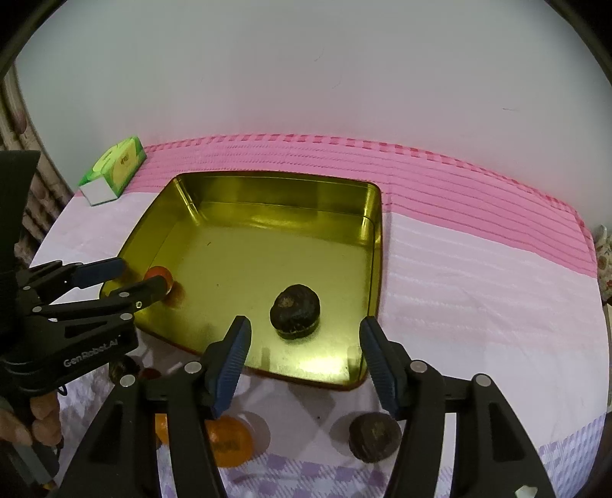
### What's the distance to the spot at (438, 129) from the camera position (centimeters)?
27.5 centimeters

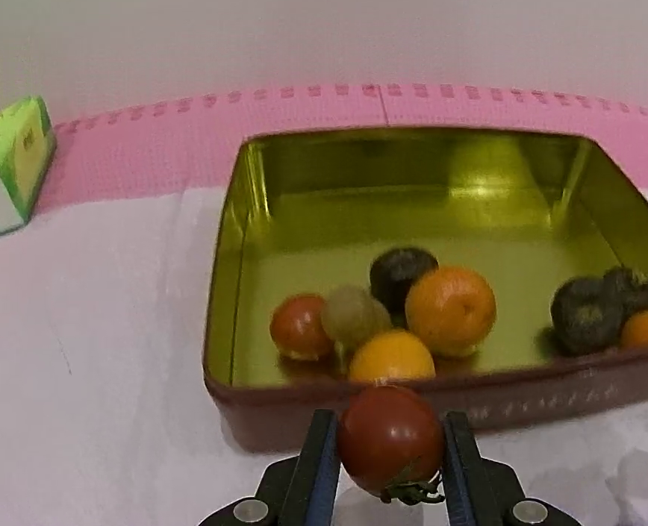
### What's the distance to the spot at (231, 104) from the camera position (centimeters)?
41.1 centimeters

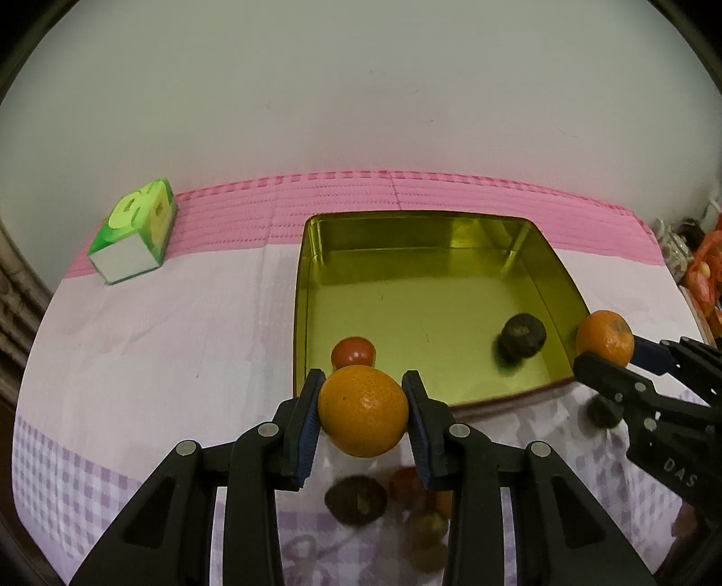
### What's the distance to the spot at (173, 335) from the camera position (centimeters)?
21.5 centimeters

